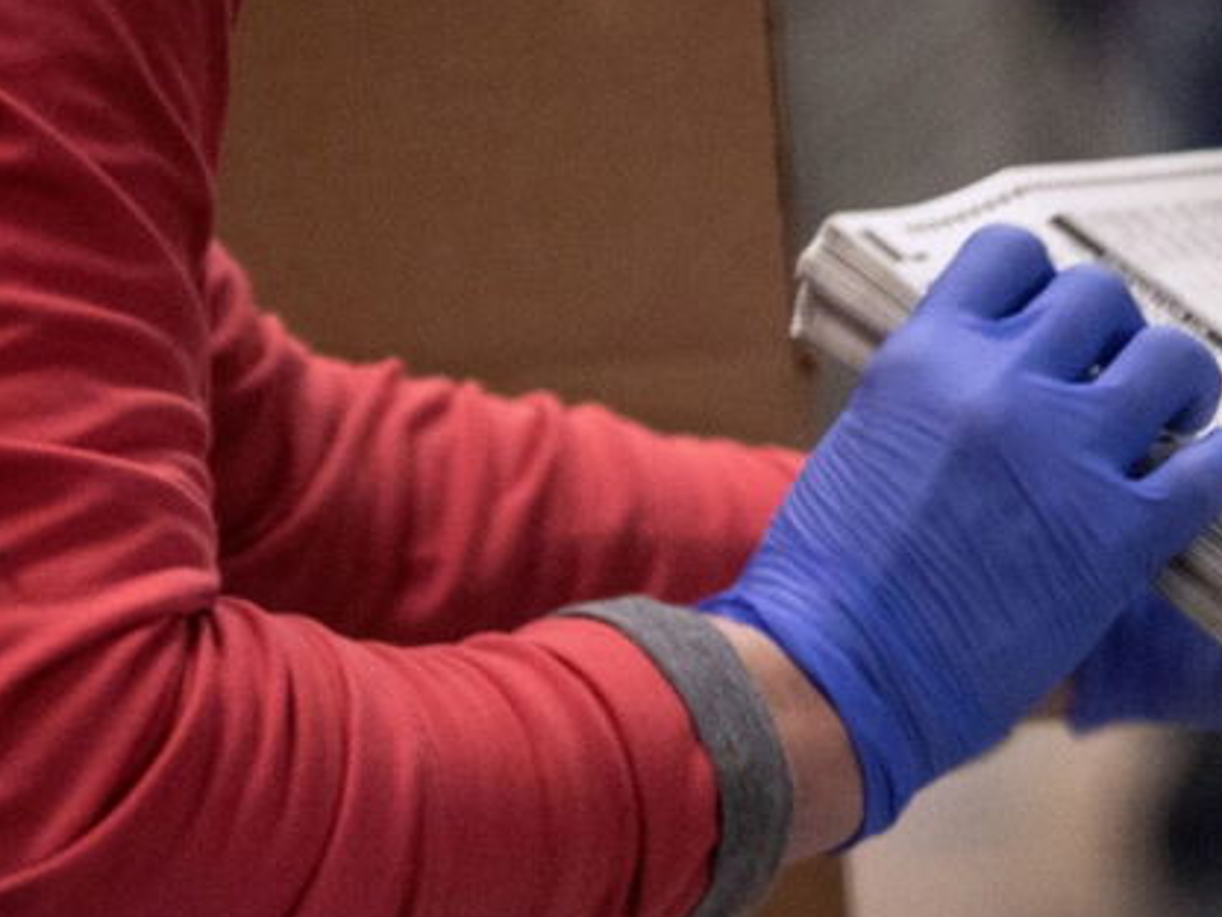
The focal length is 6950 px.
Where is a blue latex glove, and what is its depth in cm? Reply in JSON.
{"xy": [988, 506], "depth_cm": 179.6}
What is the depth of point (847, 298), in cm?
187.4
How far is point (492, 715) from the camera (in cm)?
170.8
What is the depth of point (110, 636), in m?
1.62
